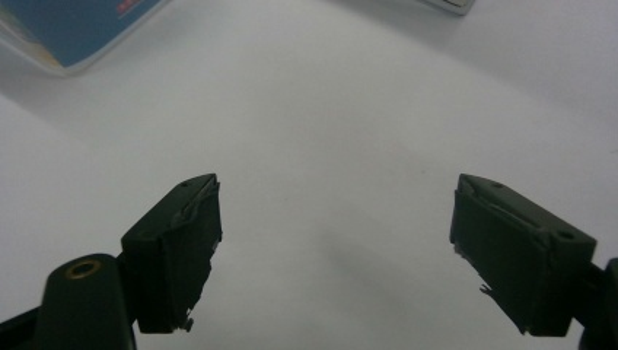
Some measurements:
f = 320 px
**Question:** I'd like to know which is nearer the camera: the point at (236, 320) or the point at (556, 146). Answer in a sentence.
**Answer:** Checking the point at (236, 320) against the point at (556, 146), the one with less depth is the point at (236, 320).

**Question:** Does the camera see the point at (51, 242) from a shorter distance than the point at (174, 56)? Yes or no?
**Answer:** Yes.

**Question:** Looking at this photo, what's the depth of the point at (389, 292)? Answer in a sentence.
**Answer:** The distance from the camera to the point at (389, 292) is 149 mm.

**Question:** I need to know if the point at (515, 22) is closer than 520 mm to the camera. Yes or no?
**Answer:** Yes.

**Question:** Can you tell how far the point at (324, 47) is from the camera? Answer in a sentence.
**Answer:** The range from the camera to the point at (324, 47) is 203 mm.

